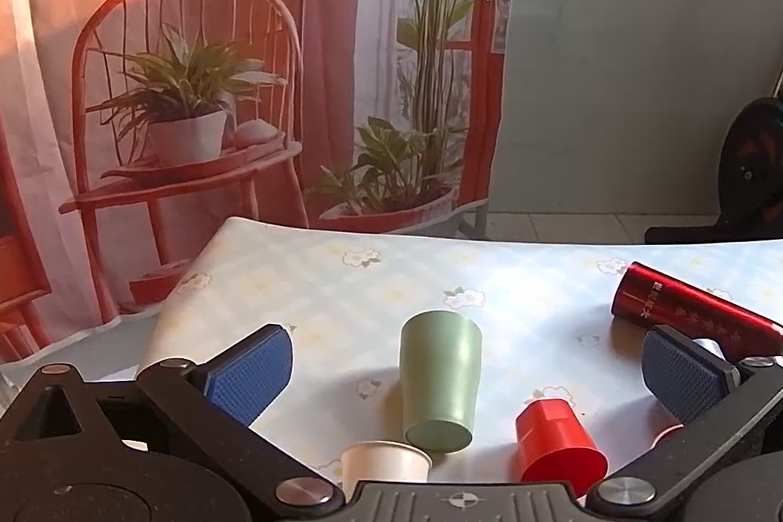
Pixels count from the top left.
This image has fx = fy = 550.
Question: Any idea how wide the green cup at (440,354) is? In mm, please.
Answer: roughly 60 millimetres

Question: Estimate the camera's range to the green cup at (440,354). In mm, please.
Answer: roughly 412 millimetres

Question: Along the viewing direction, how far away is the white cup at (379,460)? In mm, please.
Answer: roughly 318 millimetres

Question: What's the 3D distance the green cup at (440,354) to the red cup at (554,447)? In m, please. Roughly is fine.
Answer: roughly 0.12 metres

